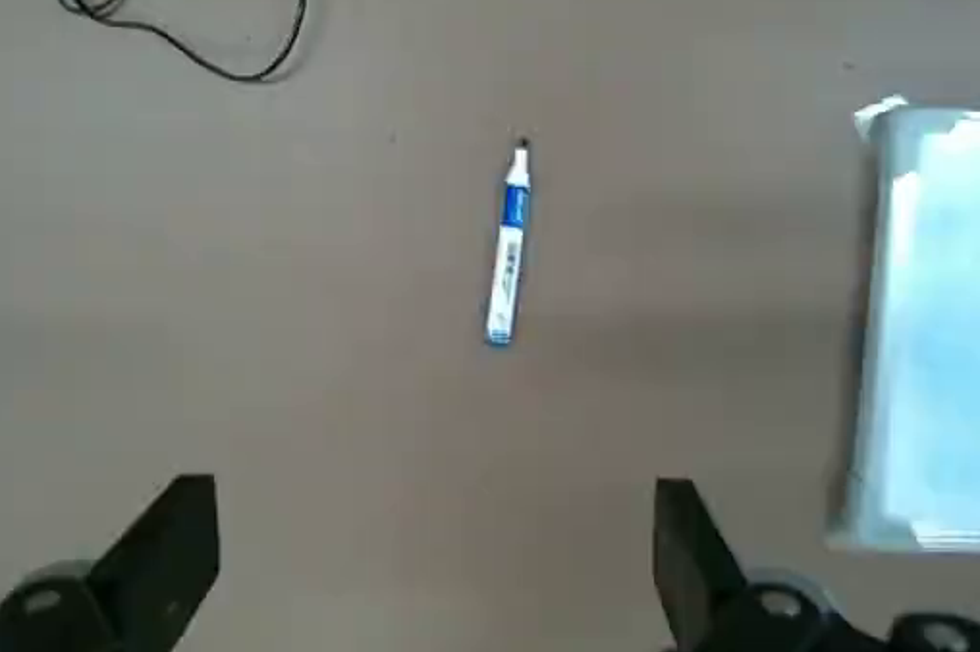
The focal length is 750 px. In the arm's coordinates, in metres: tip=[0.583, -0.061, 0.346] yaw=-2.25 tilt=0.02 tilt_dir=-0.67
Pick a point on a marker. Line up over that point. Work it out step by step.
Marker: pixel (508, 259)
Going straight down, the gripper lands at: (476, 267)
Gap right in the picture: about 0.021 m
Gap up in the picture: about 0.006 m
Picture right, in the arm's axes = (cos(yaw), sin(yaw)) = (cos(-2.25), sin(-2.25)) = (-0.628, -0.778)
Picture up, in the arm's axes = (-sin(yaw), cos(yaw)) = (0.778, -0.628)
Move = gap right * picture right + gap up * picture up = 0.021 * (-0.628, -0.778) + 0.006 * (0.778, -0.628) = (-0.009, -0.020) m
Goal = tip + move = (0.583, -0.061) + (-0.009, -0.020) = (0.574, -0.081) m
Length of the move = sqrt((-0.009)^2 + (-0.020)^2) = 0.022 m
Lined up before the move (within 0.02 m)? 0.022 >= 0.02, so no
